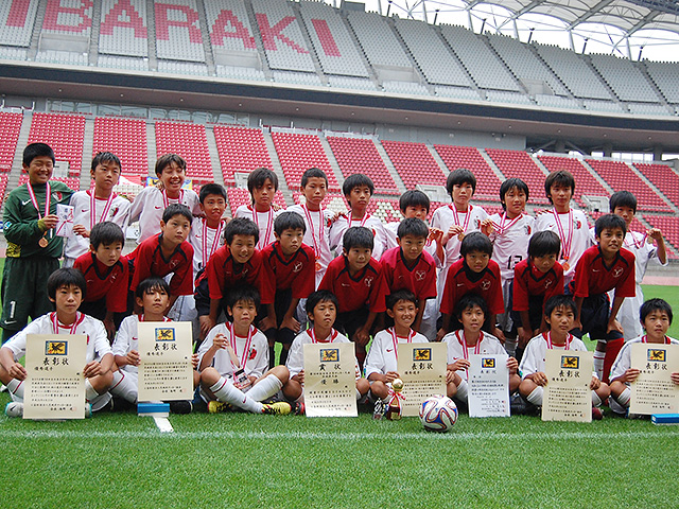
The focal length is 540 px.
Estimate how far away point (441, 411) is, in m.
3.682
